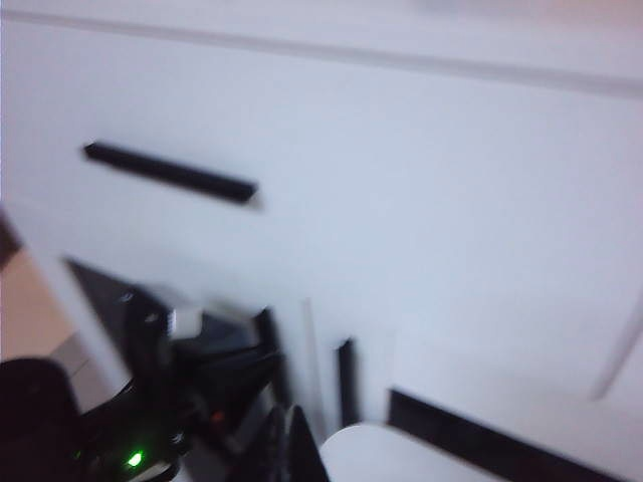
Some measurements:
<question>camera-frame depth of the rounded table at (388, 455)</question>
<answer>369mm</answer>
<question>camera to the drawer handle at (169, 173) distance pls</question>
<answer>314mm</answer>
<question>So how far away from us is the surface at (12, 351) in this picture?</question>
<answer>1482mm</answer>
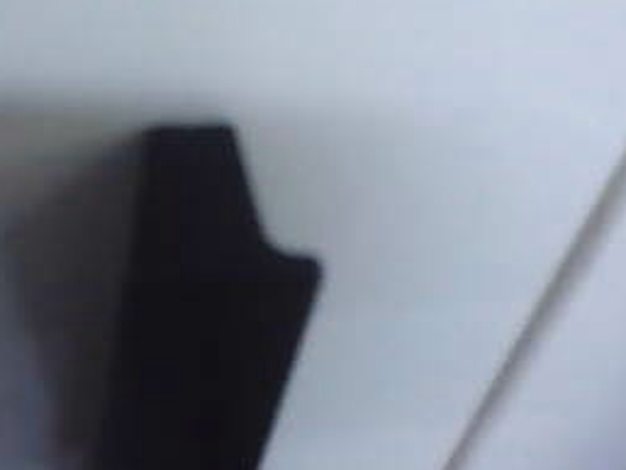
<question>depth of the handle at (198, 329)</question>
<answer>67mm</answer>
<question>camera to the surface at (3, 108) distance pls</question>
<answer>71mm</answer>
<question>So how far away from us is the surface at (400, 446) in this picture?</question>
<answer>116mm</answer>
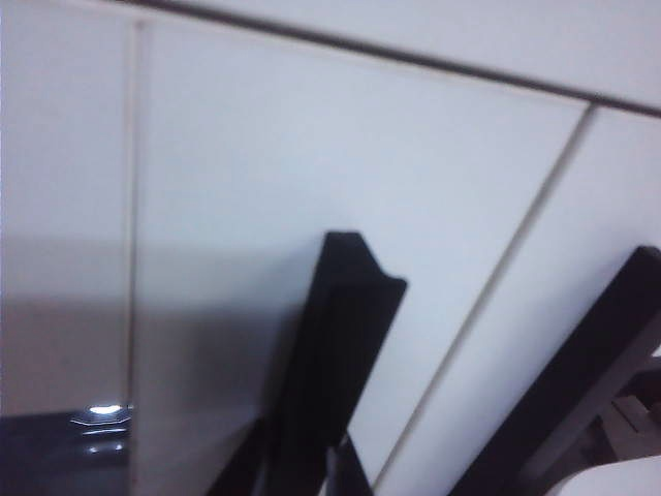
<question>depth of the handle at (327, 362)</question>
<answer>71mm</answer>
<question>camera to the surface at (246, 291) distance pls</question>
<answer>75mm</answer>
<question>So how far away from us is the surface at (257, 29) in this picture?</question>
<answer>54mm</answer>
